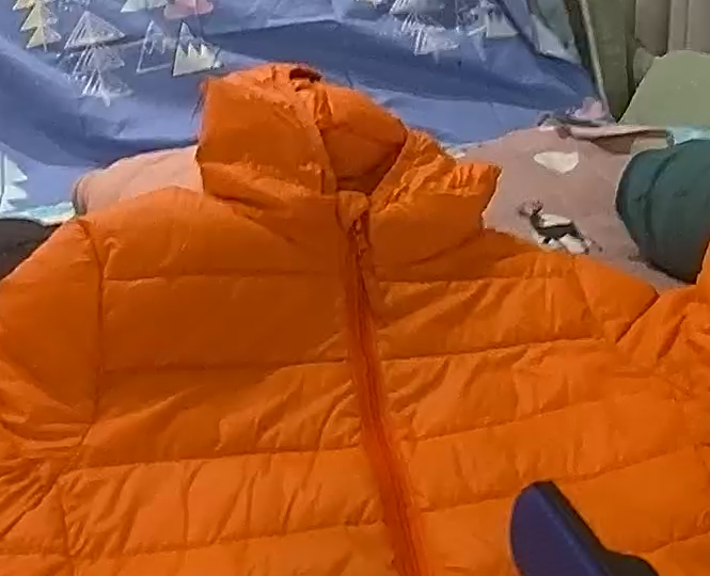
<question>Could you estimate how far pixel (422, 249) is from the camera, in centimeters?</question>
<answer>42.3</answer>
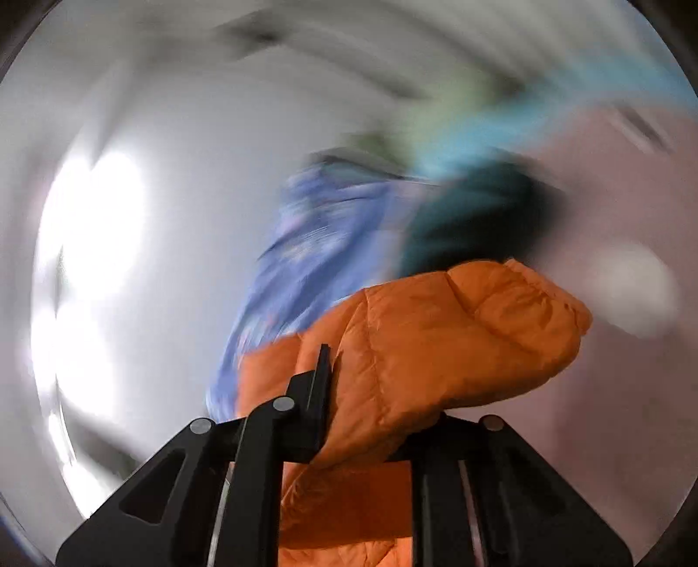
<question>Could you estimate how far pixel (374, 451) is from the camera, in centimeters?</question>
<answer>6.5</answer>
